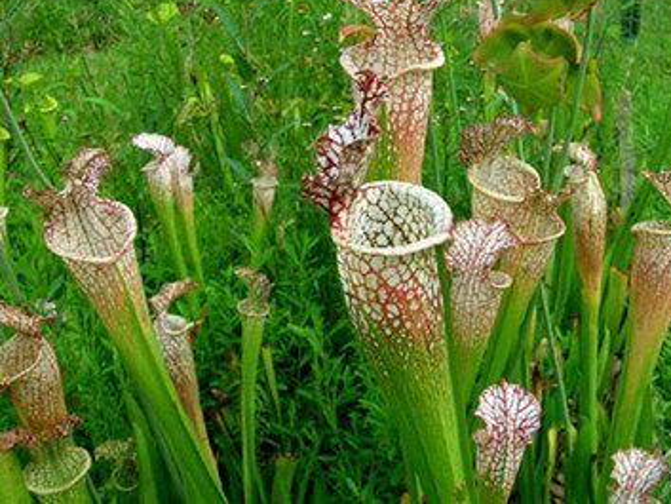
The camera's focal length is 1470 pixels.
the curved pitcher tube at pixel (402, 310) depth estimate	0.997 m.
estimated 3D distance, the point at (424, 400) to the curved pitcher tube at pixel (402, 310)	0.085 m.
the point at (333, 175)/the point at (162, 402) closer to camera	The point at (333, 175).
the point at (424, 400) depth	1.048 m.
